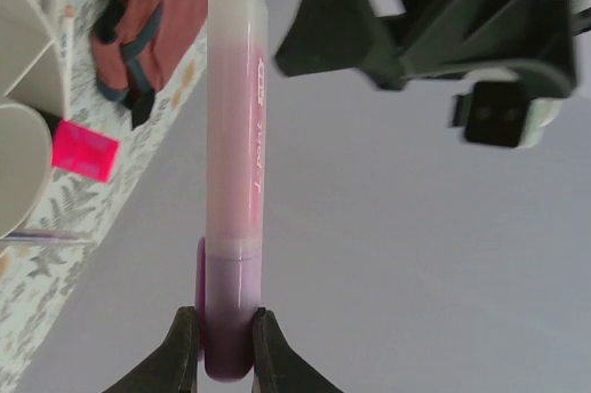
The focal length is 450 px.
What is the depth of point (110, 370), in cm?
59.2
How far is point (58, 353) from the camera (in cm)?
59.6
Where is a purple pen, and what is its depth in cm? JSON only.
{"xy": [237, 9], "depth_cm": 12.1}
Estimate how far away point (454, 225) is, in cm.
65.0
